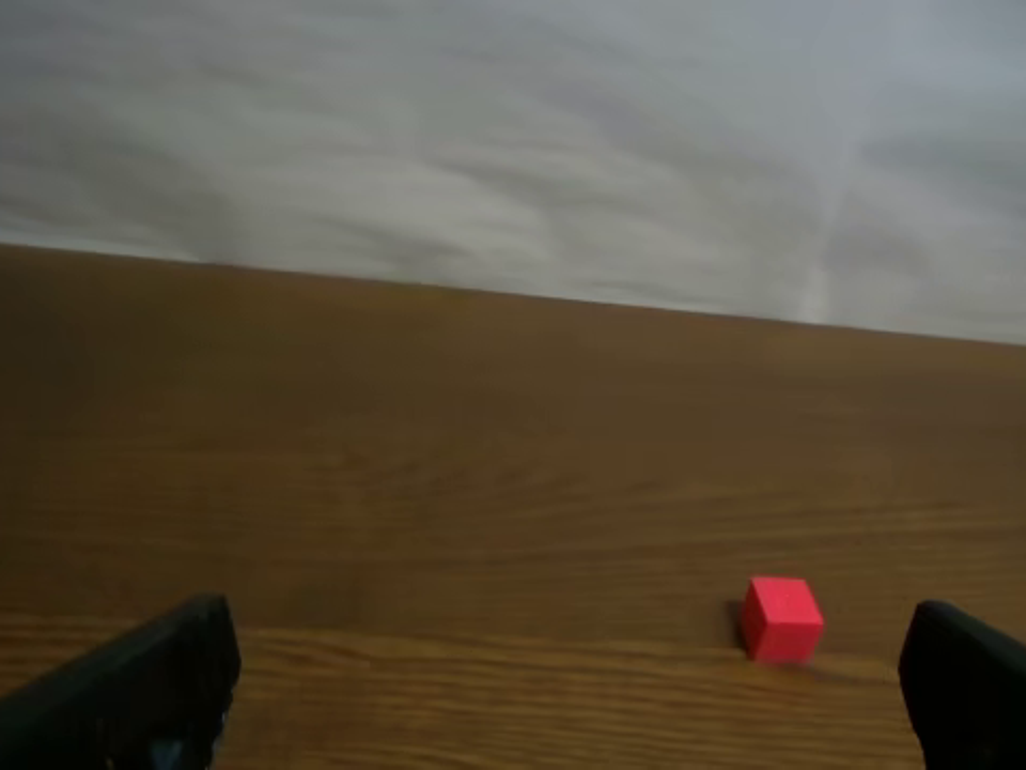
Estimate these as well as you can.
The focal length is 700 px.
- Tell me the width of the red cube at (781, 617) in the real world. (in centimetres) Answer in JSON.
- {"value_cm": 3.6}
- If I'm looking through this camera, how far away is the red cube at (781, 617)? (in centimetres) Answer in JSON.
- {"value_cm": 30.4}
